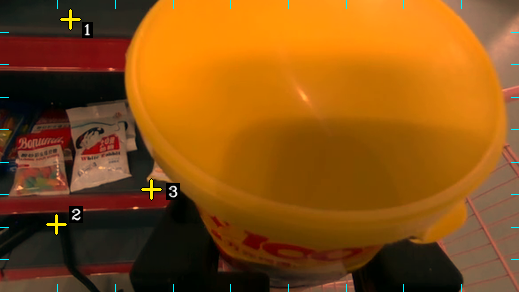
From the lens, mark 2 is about 1007 millimeters away.
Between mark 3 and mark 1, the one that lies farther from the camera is mark 3.
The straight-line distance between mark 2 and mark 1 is 916 millimeters.
